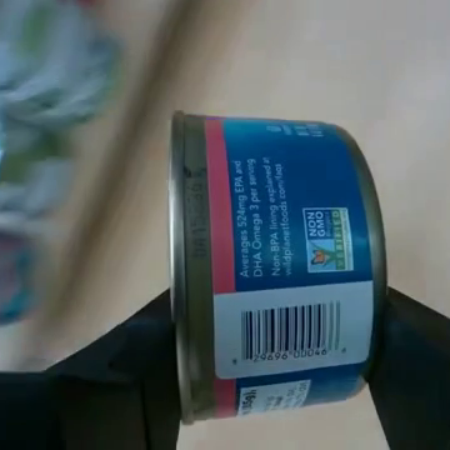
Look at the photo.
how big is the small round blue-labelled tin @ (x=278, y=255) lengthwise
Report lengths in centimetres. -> around 6.8 cm
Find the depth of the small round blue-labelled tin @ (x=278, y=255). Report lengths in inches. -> around 3.2 in
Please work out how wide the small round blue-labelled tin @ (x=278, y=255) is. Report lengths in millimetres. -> around 45 mm
